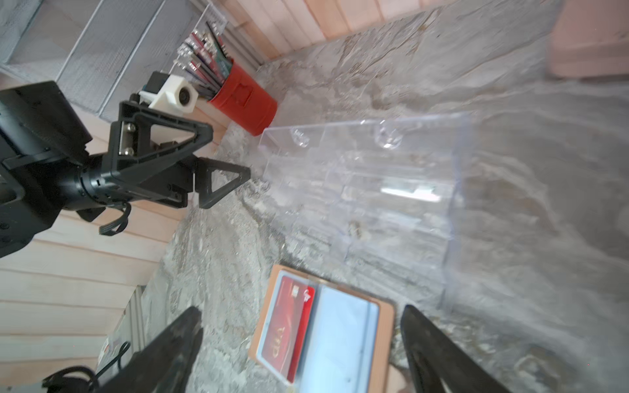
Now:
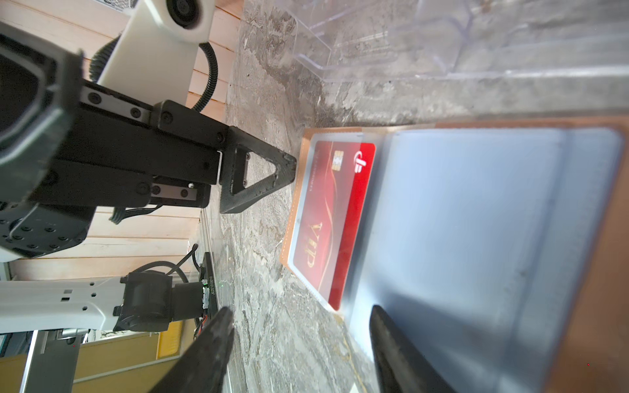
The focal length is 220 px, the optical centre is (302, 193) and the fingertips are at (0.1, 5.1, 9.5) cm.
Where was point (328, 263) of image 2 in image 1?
[288, 354]
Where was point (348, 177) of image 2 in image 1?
[300, 303]
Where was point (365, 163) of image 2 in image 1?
[309, 297]
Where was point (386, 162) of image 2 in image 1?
[318, 300]
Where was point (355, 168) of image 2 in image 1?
[304, 298]
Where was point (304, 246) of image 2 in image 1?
[271, 342]
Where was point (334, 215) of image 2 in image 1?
[292, 324]
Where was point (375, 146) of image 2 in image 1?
[314, 290]
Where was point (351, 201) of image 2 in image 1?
[301, 318]
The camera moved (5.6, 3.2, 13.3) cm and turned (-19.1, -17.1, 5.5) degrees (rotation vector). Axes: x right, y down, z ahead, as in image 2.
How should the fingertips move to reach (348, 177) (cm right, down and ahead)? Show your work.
In image 1: (300, 303)
Lens distortion: small, but non-square pixels can throw off triangulation
Depth ~ 12.5 cm
Right of the camera = (x - centre x) * depth / focal length = (348 - 302) * 12.5 / 220 = 2.6 cm
Down from the camera = (y - centre y) * depth / focal length = (177 - 193) * 12.5 / 220 = -0.9 cm
From the fingertips = (right, down, depth) - fingertips = (2.6, -0.9, 12.5) - (0.1, 5.1, 9.5) = (2.5, -6.0, 3.0) cm
Between the fingers? no
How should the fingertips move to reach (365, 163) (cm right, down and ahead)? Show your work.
In image 1: (309, 297)
Lens distortion: small, but non-square pixels can throw off triangulation
Depth ~ 11.5 cm
Right of the camera = (x - centre x) * depth / focal length = (365 - 302) * 11.5 / 220 = 3.3 cm
Down from the camera = (y - centre y) * depth / focal length = (163 - 193) * 11.5 / 220 = -1.6 cm
From the fingertips = (right, down, depth) - fingertips = (3.3, -1.6, 11.5) - (0.1, 5.1, 9.5) = (3.2, -6.7, 2.0) cm
Between the fingers? no
